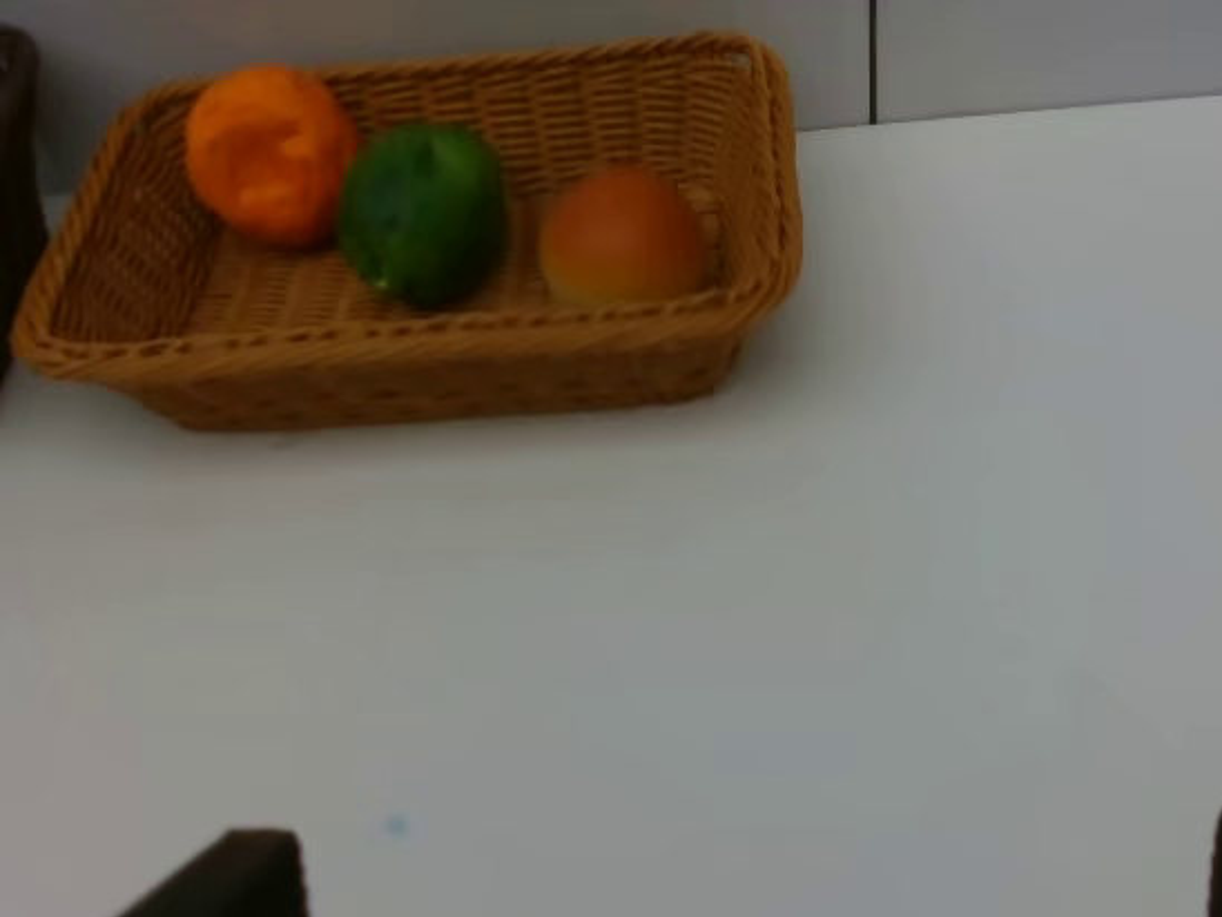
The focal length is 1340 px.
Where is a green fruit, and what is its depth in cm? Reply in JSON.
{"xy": [424, 190], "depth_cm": 53.8}
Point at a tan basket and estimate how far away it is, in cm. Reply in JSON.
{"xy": [235, 335], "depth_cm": 48.5}
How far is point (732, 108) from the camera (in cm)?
57.9
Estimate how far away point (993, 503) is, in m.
0.484
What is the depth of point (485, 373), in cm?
50.2
